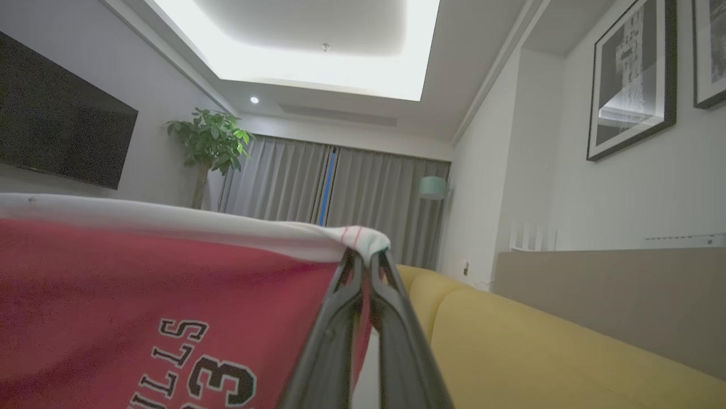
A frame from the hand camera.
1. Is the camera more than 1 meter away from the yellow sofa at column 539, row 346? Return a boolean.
false
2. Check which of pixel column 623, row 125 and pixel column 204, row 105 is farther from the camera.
Pixel column 204, row 105 is further.
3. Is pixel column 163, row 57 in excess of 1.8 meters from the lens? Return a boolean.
true
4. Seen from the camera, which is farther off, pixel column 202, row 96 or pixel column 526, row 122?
The farther one is pixel column 202, row 96.
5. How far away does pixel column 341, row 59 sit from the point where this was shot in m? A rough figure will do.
Roughly 2.6 meters from the viewpoint.
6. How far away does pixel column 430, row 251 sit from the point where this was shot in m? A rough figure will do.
Close to 3.5 meters.
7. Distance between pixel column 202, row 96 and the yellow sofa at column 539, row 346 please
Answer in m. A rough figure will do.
Best guess: 3.8 meters.
